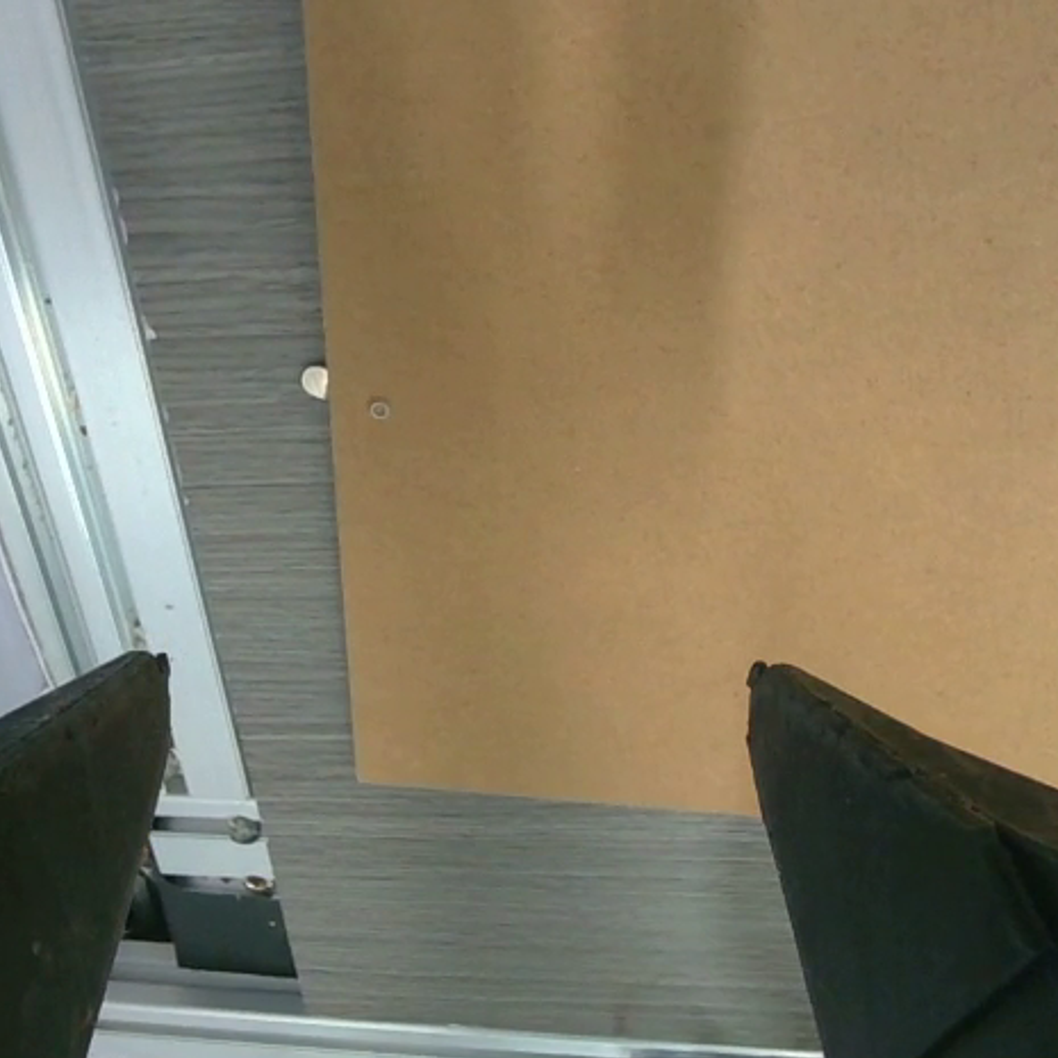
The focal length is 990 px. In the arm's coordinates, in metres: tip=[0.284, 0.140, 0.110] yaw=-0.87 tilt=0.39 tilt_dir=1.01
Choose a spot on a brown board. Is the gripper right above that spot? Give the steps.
Brown board: at (886, 312)
Going straight down, the gripper lands at: (512, 439)
Gap right in the image ≈ 0.079 m
Gap up in the image ≈ 0.033 m
Image right, in the arm's axes = (cos(yaw), sin(yaw)) = (cos(-0.87), sin(-0.87)) = (0.645, -0.764)
Image up, in the arm's axes = (-sin(yaw), cos(yaw)) = (0.764, 0.645)
Move = gap right · image right + gap up · image up = 0.079 · (0.645, -0.764) + 0.033 · (0.764, 0.645) = (0.076, -0.039) m
New position = tip + move = (0.284, 0.140) + (0.076, -0.039) = (0.360, 0.101) m
Length of the move = √(0.076² + (-0.039)²) = 0.085 m
Lined up (within 0.02 m)? 0.085 ≥ 0.02, so no
